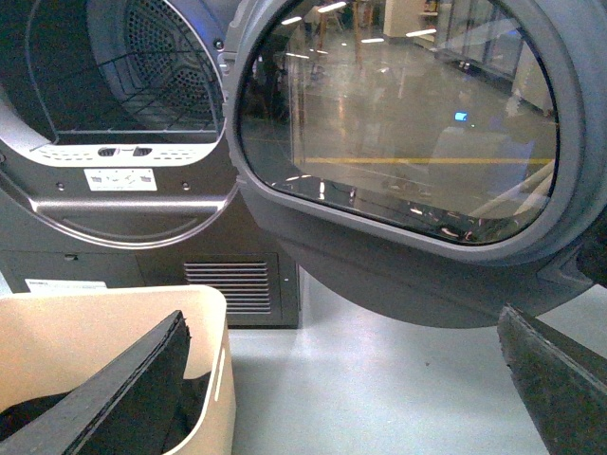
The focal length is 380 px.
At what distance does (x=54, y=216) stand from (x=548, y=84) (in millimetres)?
754

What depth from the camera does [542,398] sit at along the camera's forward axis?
83 millimetres

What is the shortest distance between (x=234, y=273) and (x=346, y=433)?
13.65 inches

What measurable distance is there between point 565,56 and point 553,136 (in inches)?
2.20

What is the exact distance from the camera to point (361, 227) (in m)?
0.423

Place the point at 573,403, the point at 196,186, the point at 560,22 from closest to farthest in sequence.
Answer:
1. the point at 573,403
2. the point at 560,22
3. the point at 196,186

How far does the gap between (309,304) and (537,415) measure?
2.673 ft

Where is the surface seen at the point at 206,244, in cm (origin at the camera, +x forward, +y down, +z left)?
(70.1, 2.2, 18.1)

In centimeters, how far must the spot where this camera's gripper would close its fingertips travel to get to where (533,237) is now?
26.5

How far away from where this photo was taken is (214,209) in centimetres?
66.7

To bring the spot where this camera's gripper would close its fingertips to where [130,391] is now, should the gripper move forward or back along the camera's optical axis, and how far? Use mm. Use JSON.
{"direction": "back", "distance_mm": 28}

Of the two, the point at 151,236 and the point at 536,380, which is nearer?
the point at 536,380

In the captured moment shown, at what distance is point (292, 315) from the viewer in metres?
0.792

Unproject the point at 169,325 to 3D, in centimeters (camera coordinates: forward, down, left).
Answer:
(9.0, 2.2, 3.2)

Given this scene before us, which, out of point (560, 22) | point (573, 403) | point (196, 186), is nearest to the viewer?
point (573, 403)

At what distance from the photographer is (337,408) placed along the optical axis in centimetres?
67.3

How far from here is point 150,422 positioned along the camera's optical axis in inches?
3.20

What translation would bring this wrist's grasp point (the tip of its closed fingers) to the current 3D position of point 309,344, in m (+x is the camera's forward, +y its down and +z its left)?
(0.694, 0.214, -0.004)

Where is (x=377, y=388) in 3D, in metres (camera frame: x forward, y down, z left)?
(0.706, 0.293, -0.139)

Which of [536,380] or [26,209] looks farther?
[26,209]

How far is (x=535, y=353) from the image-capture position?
0.278 feet

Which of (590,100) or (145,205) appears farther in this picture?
(145,205)

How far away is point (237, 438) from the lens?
615mm

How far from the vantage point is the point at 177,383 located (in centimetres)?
9.2

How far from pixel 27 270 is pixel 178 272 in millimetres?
298

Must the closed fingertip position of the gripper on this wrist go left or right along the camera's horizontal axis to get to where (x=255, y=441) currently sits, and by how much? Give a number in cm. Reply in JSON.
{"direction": "left", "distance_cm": 8.7}

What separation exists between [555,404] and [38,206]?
795 mm
